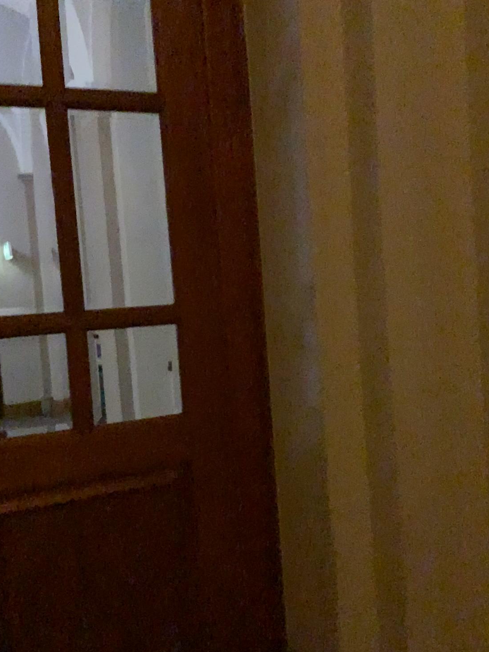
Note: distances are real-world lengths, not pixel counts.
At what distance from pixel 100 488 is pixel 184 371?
0.47m

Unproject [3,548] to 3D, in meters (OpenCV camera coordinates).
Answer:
(-0.73, 0.68, 2.14)

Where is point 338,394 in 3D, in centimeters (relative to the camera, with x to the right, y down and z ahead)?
(29, 21, 220)

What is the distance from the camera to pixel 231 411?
2452 millimetres

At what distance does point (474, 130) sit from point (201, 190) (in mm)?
878

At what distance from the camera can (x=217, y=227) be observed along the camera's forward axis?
2415mm

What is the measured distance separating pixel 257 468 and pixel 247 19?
5.03 ft

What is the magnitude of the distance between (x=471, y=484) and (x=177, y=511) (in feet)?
3.14

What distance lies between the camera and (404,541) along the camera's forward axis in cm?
218

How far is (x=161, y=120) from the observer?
2.38m

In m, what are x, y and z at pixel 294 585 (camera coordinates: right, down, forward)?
(0.17, 0.90, 2.48)

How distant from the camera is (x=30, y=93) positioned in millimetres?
2153

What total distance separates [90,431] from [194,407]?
358 millimetres

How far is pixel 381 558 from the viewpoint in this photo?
2.18 meters

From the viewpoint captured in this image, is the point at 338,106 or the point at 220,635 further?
the point at 220,635

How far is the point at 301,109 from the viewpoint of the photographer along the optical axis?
2188mm

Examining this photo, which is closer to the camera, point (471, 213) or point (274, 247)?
point (471, 213)

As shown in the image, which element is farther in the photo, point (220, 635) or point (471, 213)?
point (220, 635)

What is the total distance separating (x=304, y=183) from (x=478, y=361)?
2.51ft

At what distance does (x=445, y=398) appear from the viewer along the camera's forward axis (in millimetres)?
2186

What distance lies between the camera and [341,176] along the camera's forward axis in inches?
86.2
